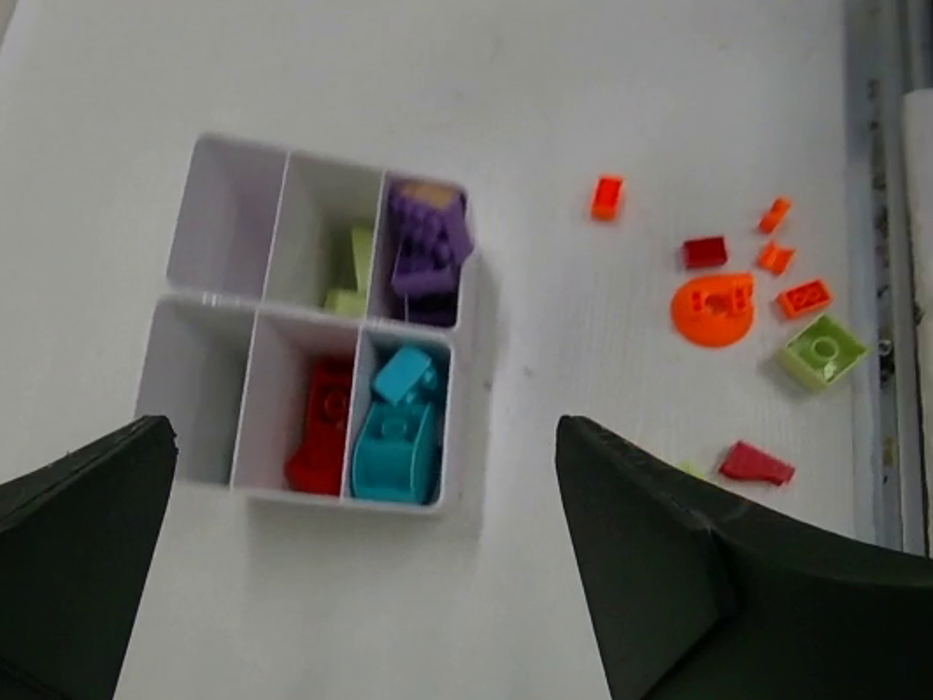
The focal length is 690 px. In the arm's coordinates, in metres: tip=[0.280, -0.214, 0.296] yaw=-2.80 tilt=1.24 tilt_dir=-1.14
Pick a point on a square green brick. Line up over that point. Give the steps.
Square green brick: pixel (823, 351)
Where the gripper would land: (497, 539)
Gap right in the picture: about 0.191 m
Gap up in the picture: about 0.096 m
Picture right, in the arm's axes = (cos(yaw), sin(yaw)) = (cos(-2.80), sin(-2.80)) = (-0.942, -0.335)
Picture up, in the arm's axes = (-sin(yaw), cos(yaw)) = (0.335, -0.942)
Move = gap right * picture right + gap up * picture up = 0.191 * (-0.942, -0.335) + 0.096 * (0.335, -0.942) = (-0.148, -0.154) m
New position = tip + move = (0.280, -0.214) + (-0.148, -0.154) = (0.132, -0.368) m
Distance to move = sqrt((-0.148)^2 + (-0.154)^2) = 0.214 m
Lined up to begin with (within 0.02 m)? 0.214 >= 0.02, so no
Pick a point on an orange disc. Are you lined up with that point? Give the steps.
Orange disc: pixel (714, 307)
Where the gripper would land: (497, 539)
Gap right in the picture: about 0.141 m
Gap up in the picture: about 0.133 m
Picture right, in the arm's axes = (cos(yaw), sin(yaw)) = (cos(-2.80), sin(-2.80)) = (-0.942, -0.335)
Picture up, in the arm's axes = (-sin(yaw), cos(yaw)) = (0.335, -0.942)
Move = gap right * picture right + gap up * picture up = 0.141 * (-0.942, -0.335) + 0.133 * (0.335, -0.942) = (-0.088, -0.173) m
New position = tip + move = (0.280, -0.214) + (-0.088, -0.173) = (0.192, -0.387) m
Distance to move = sqrt((-0.088)^2 + (-0.173)^2) = 0.194 m
Lined up (within 0.02 m)? 0.194 >= 0.02, so no
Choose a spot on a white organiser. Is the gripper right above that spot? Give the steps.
White organiser: pixel (242, 325)
Where the gripper would land: (497, 539)
Gap right in the picture: about -0.123 m
Gap up in the picture: about 0.111 m
Picture right, in the arm's axes = (cos(yaw), sin(yaw)) = (cos(-2.80), sin(-2.80)) = (-0.942, -0.335)
Picture up, in the arm's axes = (-sin(yaw), cos(yaw)) = (0.335, -0.942)
Move = gap right * picture right + gap up * picture up = -0.123 * (-0.942, -0.335) + 0.111 * (0.335, -0.942) = (0.153, -0.063) m
New position = tip + move = (0.280, -0.214) + (0.153, -0.063) = (0.433, -0.277) m
Distance to move = sqrt(0.153^2 + (-0.063)^2) = 0.165 m
Lined up (within 0.02 m)? 0.165 >= 0.02, so no
